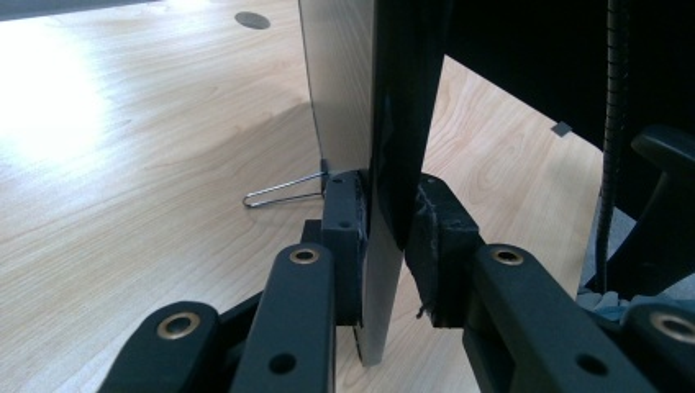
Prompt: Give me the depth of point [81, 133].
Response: 294mm

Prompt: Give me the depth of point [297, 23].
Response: 533mm

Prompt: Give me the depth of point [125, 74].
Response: 354mm

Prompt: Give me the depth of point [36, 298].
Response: 209mm

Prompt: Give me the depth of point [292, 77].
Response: 435mm

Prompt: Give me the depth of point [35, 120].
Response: 288mm

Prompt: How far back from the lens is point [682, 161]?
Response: 322mm

